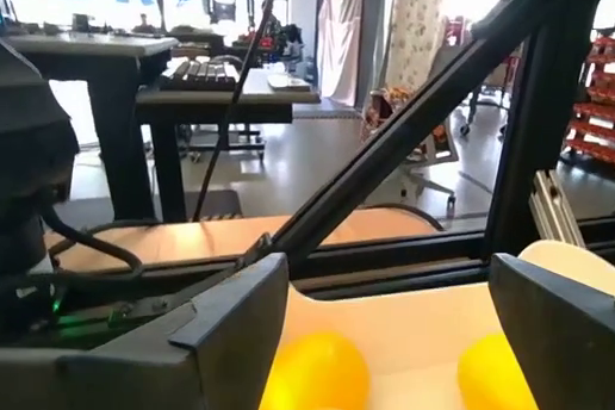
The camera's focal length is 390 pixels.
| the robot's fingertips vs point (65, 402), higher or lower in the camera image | higher |
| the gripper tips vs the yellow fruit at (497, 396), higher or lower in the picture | higher |
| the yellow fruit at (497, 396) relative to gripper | 53 mm right, 82 mm down, 37 mm forward |
